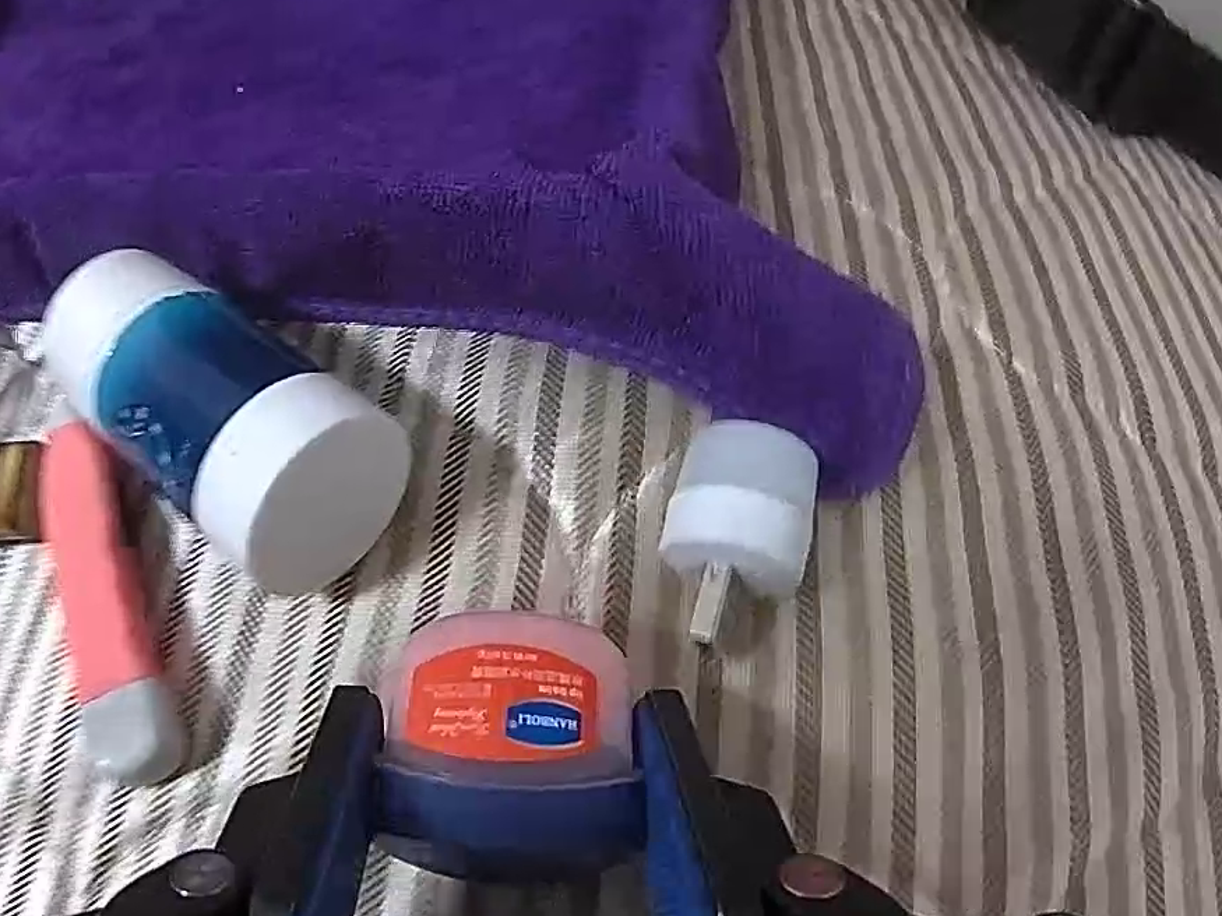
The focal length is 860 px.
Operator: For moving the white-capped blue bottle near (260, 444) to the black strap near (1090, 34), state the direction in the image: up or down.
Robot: up
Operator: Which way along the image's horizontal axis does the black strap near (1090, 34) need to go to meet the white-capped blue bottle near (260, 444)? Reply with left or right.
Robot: left
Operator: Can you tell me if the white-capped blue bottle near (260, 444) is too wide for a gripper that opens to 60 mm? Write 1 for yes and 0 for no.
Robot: 0
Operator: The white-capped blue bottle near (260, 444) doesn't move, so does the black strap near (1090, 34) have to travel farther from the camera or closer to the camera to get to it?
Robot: closer
